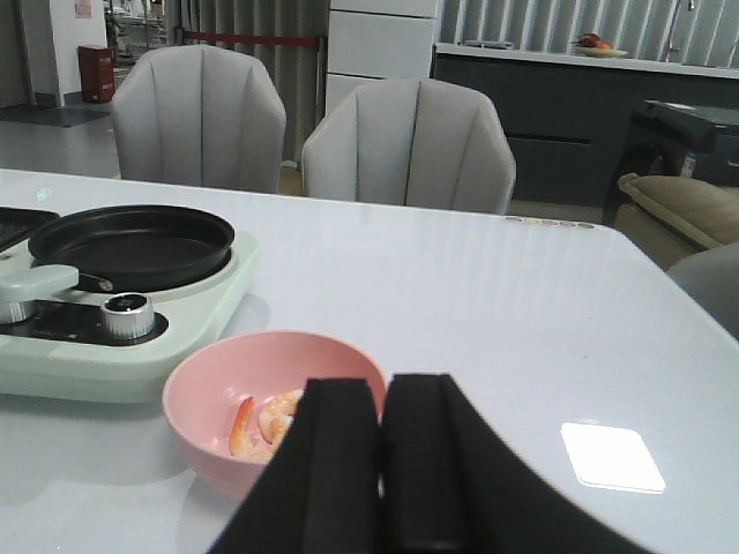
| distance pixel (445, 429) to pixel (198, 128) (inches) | 70.6 |
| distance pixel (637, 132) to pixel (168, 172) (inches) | 64.4 |
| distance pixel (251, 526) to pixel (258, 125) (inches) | 67.3 |
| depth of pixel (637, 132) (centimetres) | 207.5 |
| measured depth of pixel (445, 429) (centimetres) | 9.5 |
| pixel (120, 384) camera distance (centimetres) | 36.0 |
